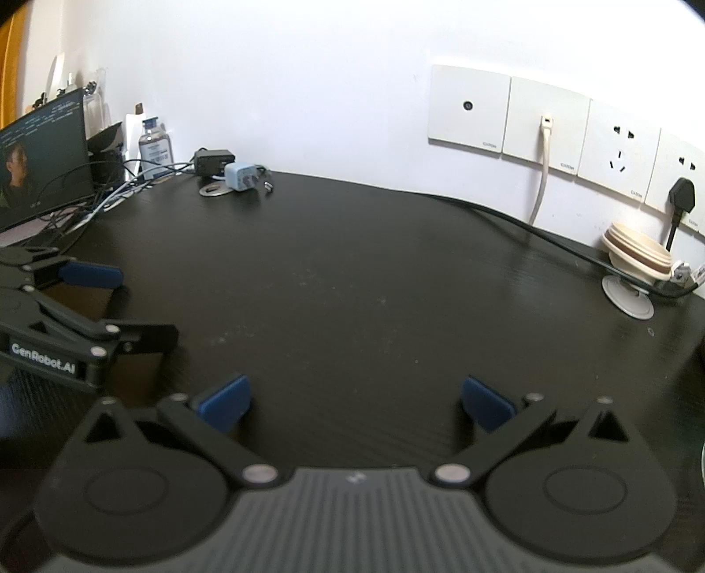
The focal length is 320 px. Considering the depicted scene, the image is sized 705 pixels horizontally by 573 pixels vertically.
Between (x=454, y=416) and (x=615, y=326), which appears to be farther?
(x=615, y=326)

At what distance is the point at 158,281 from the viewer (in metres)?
0.23

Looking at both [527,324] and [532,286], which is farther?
[532,286]

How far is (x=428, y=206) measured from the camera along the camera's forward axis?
0.34 meters

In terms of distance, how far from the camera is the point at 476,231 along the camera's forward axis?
296 mm

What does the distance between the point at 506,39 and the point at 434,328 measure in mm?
305

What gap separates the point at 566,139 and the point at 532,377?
0.25 metres

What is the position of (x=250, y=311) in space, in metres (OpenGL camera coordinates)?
(-0.068, -0.007, -0.205)

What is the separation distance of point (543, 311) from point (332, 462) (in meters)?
0.17

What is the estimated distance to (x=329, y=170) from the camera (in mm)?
426

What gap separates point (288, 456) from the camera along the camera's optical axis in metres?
0.13

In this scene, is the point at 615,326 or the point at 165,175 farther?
the point at 165,175

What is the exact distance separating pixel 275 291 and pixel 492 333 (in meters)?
0.15

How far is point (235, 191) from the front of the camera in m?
0.38

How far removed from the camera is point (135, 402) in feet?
0.47

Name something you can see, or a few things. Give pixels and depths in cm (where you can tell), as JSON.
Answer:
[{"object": "monitor", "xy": [40, 154]}, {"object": "charger", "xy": [238, 177], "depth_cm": 36.1}, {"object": "small bottle", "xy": [154, 143], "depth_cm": 52.8}]

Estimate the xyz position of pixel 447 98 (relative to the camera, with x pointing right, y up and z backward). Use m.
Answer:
(0.100, 0.218, -0.295)

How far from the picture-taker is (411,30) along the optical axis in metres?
0.27
